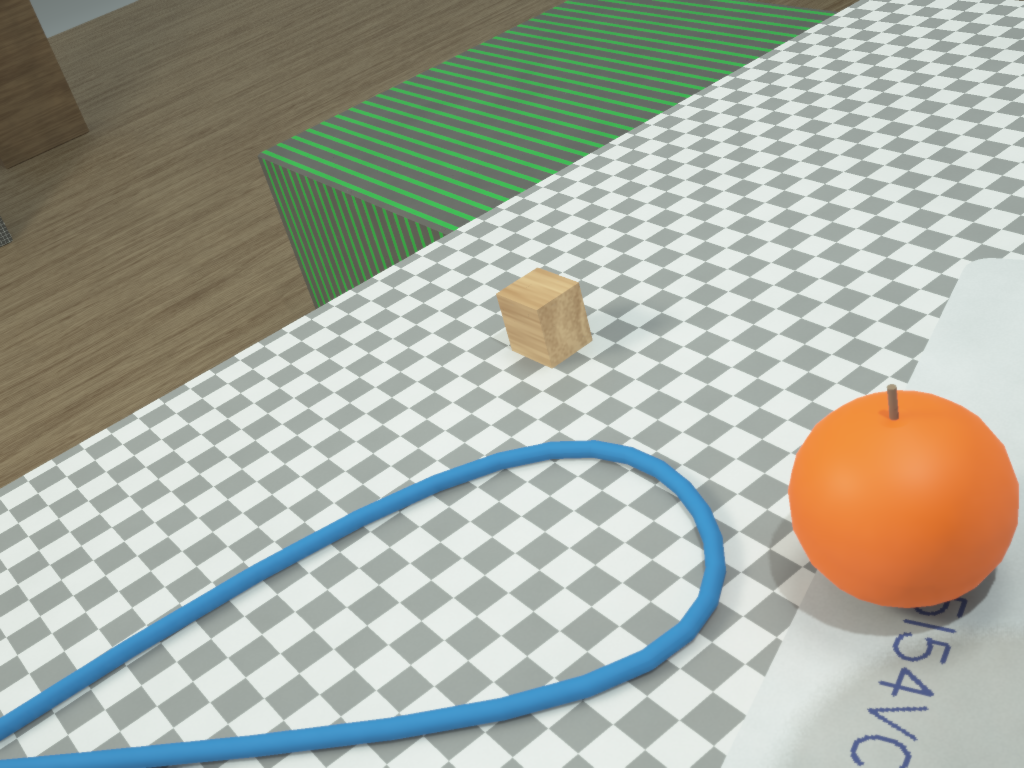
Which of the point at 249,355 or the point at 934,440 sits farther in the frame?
the point at 249,355

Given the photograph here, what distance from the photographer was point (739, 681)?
1.110ft

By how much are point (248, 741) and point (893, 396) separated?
0.669ft

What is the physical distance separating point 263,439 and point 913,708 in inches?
10.91

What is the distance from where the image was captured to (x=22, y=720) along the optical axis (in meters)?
0.388

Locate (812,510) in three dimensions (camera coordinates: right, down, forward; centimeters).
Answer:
(8.0, 3.4, 32.9)

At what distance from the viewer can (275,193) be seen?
1.706 m

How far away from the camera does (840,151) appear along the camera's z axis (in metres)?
0.582

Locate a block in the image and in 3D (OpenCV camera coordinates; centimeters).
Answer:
(545, 317), at (1.3, -2.6, 47.7)

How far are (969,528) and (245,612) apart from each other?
23.0 centimetres

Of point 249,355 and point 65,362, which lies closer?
point 249,355

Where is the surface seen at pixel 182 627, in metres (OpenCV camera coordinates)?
(-0.110, 0.081, 0.411)

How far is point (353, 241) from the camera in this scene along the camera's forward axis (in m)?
1.571

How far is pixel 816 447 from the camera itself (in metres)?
0.334

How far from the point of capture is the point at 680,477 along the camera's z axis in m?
0.405

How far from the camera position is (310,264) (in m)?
1.741

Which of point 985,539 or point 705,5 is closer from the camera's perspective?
point 985,539

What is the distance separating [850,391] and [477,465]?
13.3cm
